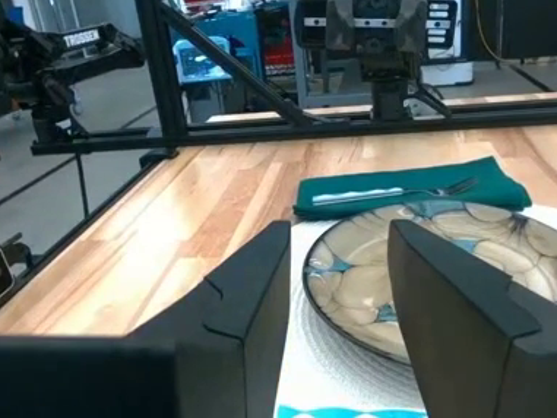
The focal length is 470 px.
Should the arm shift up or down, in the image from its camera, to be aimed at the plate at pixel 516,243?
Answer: down
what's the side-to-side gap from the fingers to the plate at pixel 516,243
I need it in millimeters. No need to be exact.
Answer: 176 millimeters right
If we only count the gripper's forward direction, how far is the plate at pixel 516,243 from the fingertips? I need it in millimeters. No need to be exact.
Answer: 250 millimeters
